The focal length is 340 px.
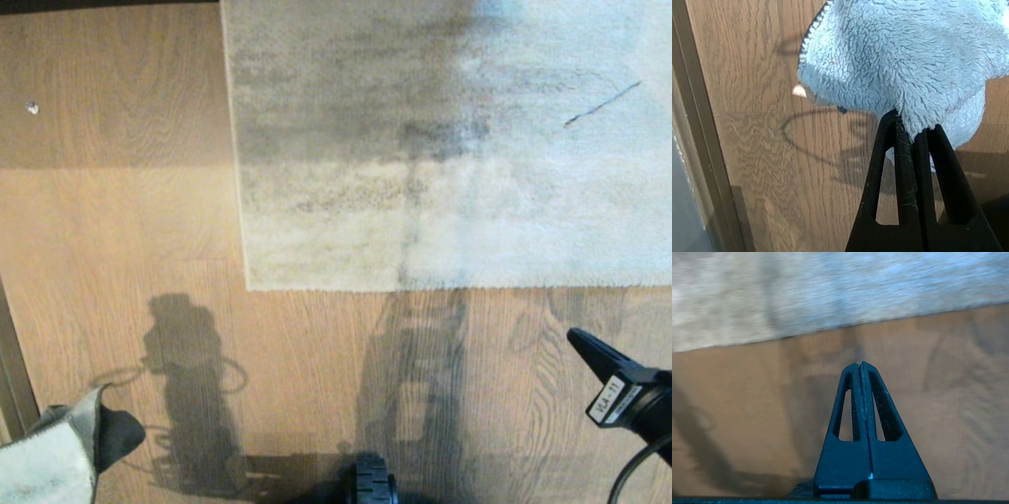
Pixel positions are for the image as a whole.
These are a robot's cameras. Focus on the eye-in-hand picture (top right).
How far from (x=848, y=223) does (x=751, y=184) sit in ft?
0.607

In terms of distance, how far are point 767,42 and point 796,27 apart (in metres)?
0.047

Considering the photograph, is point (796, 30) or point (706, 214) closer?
point (796, 30)

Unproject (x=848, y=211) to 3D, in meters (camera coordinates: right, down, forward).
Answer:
(0.017, 0.154, 0.611)

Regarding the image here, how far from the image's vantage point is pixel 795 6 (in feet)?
1.469

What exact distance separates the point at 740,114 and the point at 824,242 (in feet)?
0.967

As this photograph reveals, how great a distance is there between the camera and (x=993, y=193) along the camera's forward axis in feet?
1.826

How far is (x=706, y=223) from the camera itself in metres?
0.565

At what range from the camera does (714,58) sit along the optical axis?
1.629 ft

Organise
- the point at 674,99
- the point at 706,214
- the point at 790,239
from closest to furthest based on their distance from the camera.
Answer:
1. the point at 674,99
2. the point at 706,214
3. the point at 790,239

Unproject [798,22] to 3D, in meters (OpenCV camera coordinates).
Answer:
(-0.052, -0.134, 0.458)

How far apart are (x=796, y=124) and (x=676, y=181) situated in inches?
7.04

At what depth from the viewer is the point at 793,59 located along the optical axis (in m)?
0.483

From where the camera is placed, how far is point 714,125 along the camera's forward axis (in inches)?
21.65

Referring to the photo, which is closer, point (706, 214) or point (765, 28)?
point (765, 28)

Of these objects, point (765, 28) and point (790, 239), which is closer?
point (765, 28)

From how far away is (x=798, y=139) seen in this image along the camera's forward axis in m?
0.548

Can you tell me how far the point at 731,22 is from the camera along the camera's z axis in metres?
0.468

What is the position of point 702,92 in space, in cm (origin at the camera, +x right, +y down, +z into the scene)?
(-19.2, -4.8, 51.1)

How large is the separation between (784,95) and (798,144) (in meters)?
0.085

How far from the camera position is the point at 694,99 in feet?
1.615

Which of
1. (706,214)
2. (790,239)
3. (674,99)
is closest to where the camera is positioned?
(674,99)

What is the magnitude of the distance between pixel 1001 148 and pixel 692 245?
1.622 feet
